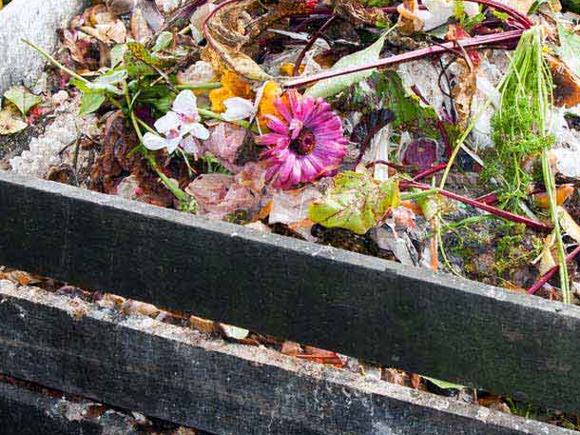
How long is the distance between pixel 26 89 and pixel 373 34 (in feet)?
2.68

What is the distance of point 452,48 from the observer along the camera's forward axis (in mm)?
2192

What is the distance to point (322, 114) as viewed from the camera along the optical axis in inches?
82.7

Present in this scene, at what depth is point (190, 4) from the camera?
2527mm

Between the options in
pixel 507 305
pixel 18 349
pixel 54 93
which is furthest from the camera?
pixel 54 93

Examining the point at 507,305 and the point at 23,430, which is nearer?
the point at 507,305

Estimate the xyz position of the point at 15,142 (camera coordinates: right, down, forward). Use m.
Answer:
(-0.55, -0.15, 2.60)

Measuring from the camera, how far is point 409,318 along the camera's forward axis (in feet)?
5.70

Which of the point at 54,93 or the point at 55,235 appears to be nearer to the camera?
the point at 55,235

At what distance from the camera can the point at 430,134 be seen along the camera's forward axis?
225 centimetres

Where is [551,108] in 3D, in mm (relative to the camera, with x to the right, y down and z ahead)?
(464, -194, 2241)

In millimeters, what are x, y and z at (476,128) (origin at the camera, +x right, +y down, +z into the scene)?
(328, -155, 2225)

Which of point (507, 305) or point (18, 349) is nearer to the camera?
point (507, 305)

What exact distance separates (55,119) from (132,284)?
31.3 inches

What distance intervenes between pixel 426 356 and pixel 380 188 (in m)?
0.36

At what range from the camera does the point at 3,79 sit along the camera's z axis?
268cm

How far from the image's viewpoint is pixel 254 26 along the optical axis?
233 centimetres

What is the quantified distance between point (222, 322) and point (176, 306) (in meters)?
0.08

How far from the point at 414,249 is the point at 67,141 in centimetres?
83

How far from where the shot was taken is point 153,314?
7.10ft

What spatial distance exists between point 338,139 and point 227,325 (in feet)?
1.21

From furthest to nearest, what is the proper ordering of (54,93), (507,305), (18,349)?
(54,93) → (18,349) → (507,305)

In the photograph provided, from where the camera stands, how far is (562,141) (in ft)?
7.42
